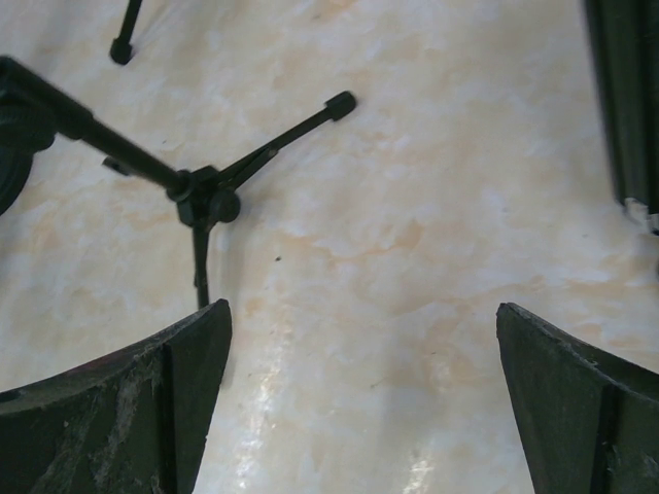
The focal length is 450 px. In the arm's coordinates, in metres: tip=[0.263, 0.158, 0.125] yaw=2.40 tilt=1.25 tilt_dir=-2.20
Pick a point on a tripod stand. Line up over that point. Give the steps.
Tripod stand: at (36, 112)
Spot straight below the gripper: (428, 354)
Gap right in the image ≈ -0.136 m
Gap up in the image ≈ 0.087 m
Image right, in the arm's axes = (cos(yaw), sin(yaw)) = (cos(2.40), sin(2.40)) = (-0.737, 0.675)
Image up, in the arm's axes = (-sin(yaw), cos(yaw)) = (-0.675, -0.737)
Move = gap right × image right + gap up × image up = -0.136 × (-0.737, 0.675) + 0.087 × (-0.675, -0.737) = (0.042, -0.156) m
Goal = tip + move = (0.263, 0.158) + (0.042, -0.156) = (0.305, 0.002) m
Distance to move = √(0.042² + (-0.156)²) = 0.162 m
Lined up before moving (within 0.02 m)? 0.162 ≥ 0.02, so no
